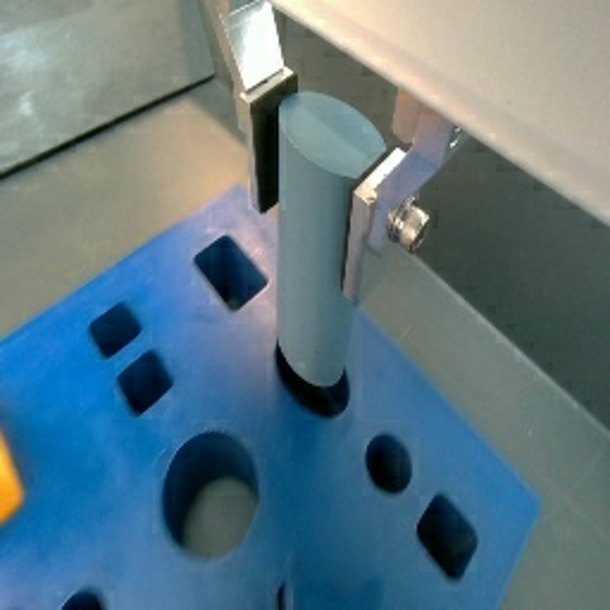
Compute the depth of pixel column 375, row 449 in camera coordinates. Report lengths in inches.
7.5
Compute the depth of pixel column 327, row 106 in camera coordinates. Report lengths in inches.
5.3
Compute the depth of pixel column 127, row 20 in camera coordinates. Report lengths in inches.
14.9
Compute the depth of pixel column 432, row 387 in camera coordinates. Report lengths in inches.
7.8
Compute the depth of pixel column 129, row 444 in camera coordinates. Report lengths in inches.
6.8
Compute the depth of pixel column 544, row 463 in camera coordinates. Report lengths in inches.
9.2
